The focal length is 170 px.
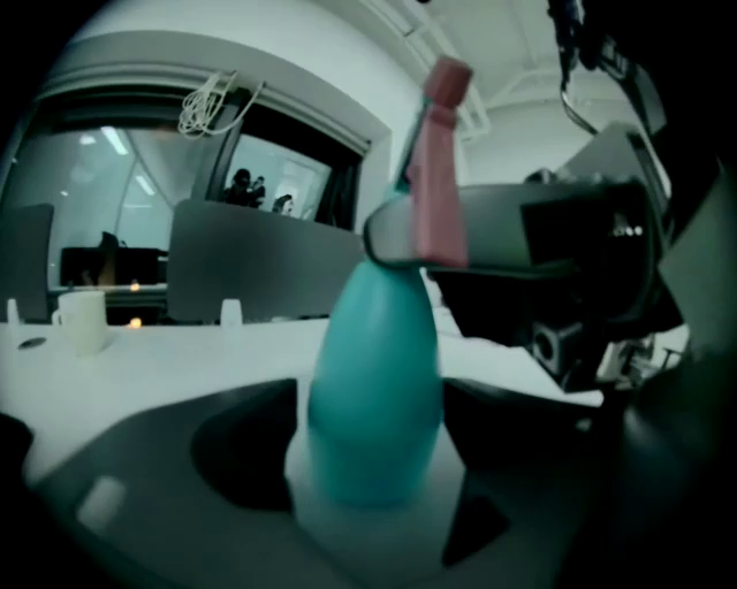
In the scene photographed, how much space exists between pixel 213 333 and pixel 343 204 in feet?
3.290

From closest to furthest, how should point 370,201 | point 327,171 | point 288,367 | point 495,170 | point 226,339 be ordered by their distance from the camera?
point 288,367 → point 226,339 → point 370,201 → point 327,171 → point 495,170

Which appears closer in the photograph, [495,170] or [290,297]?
[290,297]

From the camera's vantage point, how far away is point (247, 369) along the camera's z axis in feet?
0.584

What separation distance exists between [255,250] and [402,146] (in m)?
1.091

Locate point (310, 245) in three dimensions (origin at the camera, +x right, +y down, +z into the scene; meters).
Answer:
(-0.148, -0.123, 0.403)

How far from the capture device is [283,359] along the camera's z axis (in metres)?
0.220

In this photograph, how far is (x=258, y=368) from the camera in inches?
7.33

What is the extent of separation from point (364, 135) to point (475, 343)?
122.9 cm

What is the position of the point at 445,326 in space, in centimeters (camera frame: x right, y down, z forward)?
(22.9, 9.4, 50.3)

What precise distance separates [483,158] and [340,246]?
2.308 metres

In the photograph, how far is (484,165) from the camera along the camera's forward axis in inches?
59.66

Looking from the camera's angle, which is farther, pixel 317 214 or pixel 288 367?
pixel 317 214

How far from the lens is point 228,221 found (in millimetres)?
275

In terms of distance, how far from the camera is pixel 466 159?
1638mm

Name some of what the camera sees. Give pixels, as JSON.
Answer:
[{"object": "pink trigger", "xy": [438, 173]}]

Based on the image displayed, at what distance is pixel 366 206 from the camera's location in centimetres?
93.7

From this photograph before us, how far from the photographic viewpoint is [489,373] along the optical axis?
0.721 feet
